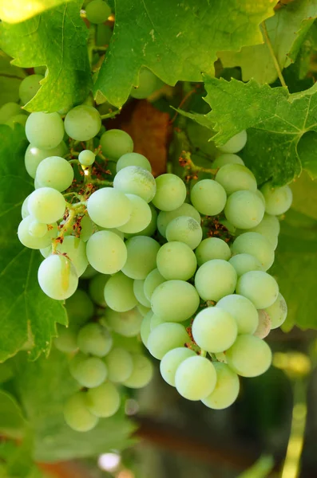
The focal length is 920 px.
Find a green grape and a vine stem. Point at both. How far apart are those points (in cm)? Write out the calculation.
Green grape: at (175, 300), depth: about 32.6 cm
Vine stem: at (273, 55), depth: about 40.3 cm
Gap in the image plane: about 11.2 cm
Depth gap = 40.3 - 32.6 = 7.7 cm
Total distance = sqrt(gap in the image plane^2 + depth gap^2) = sqrt(11.2^2 + 7.7^2) = 13.6 cm
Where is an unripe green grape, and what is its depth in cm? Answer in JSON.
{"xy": [45, 130], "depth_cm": 35.3}
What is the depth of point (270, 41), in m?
0.406
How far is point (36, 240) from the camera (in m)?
0.329
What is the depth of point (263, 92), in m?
0.352
